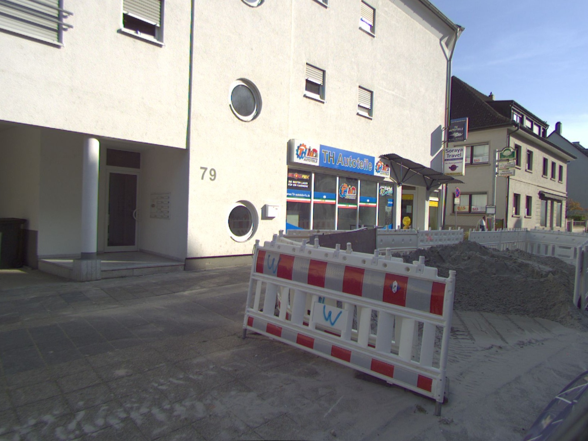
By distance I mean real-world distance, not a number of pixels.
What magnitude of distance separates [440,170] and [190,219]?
12240 millimetres

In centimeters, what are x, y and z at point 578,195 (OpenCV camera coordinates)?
(3430, -290, 4606)

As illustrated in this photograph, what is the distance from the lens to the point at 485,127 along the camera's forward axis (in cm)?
2438

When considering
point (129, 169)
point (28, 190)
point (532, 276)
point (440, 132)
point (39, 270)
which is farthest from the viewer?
point (440, 132)

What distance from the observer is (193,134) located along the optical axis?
7797 mm

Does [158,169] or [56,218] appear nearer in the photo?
[56,218]

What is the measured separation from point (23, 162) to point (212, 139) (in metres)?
4.45

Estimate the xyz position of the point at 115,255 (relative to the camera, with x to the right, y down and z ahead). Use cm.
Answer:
(-443, 83, 882)

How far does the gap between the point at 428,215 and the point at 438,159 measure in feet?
7.98

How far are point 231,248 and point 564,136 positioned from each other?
5306 centimetres

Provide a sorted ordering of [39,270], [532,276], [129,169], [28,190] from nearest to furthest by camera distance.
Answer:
[532,276] → [39,270] → [28,190] → [129,169]

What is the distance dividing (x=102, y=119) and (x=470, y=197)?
81.5 ft

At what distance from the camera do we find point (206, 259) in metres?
8.19

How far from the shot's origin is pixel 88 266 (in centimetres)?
642

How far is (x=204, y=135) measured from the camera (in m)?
7.98

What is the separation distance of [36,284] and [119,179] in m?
6.06

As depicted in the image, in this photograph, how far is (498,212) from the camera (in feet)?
79.0

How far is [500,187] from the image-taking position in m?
24.0

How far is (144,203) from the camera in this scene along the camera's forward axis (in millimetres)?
9511

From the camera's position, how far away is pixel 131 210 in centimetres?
958

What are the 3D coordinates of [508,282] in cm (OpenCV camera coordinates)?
(363, 101, 644)

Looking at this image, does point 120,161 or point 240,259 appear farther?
point 120,161

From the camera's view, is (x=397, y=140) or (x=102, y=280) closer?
(x=102, y=280)
